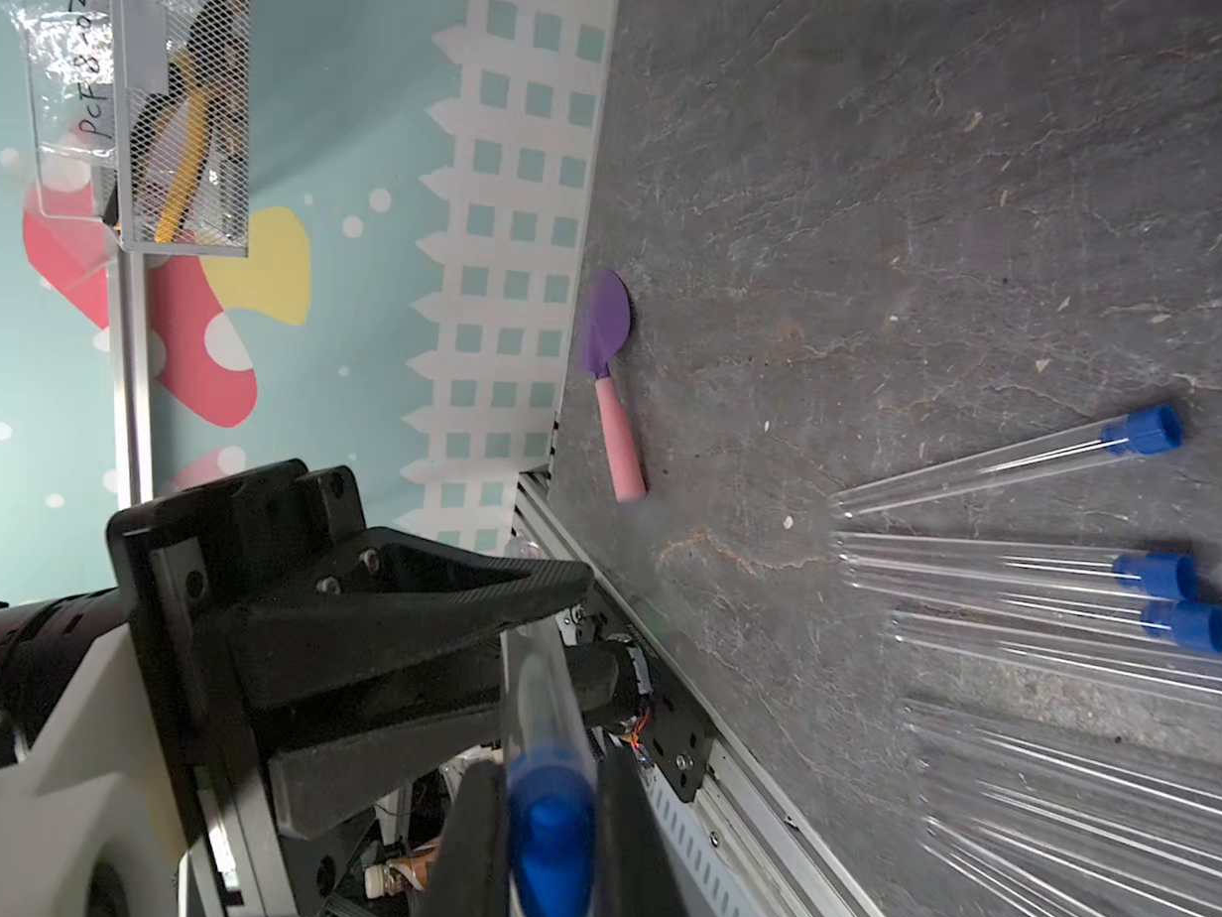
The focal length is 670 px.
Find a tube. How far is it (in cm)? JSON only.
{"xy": [1144, 434], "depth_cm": 24.0}
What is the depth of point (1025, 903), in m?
0.290
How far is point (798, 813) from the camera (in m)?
0.413
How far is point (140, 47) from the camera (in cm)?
43.5
